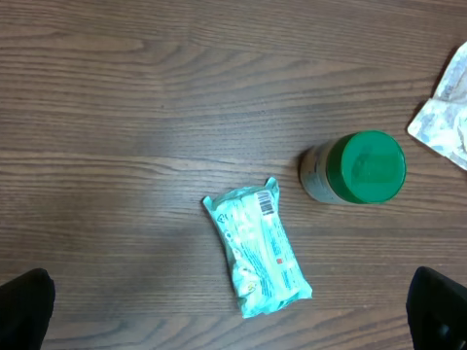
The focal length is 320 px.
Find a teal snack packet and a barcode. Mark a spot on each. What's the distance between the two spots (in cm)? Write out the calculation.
Teal snack packet: pixel (269, 282), depth ~ 30.9 cm
Barcode: pixel (265, 202), depth ~ 31.8 cm
Difference across the image ~ 7.7 cm
Depth difference = 31.8 - 30.9 = 0.9 cm
Total distance = sqrt(difference across the image**2 + depth difference**2) = sqrt(7.7**2 + 0.9**2) = 7.8 cm
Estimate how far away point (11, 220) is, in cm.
29.4
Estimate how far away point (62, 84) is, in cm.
31.1
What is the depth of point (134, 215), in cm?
31.6
